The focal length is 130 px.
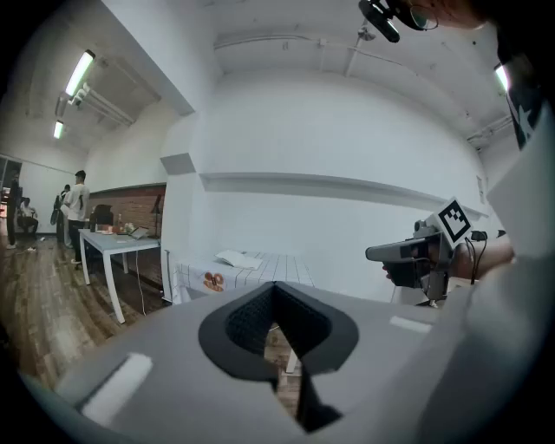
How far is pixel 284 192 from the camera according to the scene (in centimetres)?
124.4

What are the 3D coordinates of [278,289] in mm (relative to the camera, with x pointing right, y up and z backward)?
(2, -55, -98)

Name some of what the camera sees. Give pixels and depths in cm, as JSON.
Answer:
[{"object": "notebook", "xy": [239, 257], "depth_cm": 90.4}]

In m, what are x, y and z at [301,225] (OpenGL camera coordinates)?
(0.237, -0.045, -1.221)

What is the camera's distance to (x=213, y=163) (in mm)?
1136

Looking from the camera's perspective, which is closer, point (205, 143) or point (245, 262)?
point (245, 262)

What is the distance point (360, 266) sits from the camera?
1165mm

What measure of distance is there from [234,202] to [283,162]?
1.995 feet

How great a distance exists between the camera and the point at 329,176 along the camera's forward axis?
1.075 m

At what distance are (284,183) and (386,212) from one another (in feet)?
3.758

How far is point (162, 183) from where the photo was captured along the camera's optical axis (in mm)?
1256

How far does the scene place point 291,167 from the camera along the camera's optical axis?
108.1 cm

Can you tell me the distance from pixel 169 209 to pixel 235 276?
109.5 centimetres

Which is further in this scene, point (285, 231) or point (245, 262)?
point (285, 231)

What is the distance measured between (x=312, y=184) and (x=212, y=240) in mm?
1161

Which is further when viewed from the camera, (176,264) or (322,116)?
(322,116)

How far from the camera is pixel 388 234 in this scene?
1.153 m

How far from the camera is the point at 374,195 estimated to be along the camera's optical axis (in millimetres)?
1184
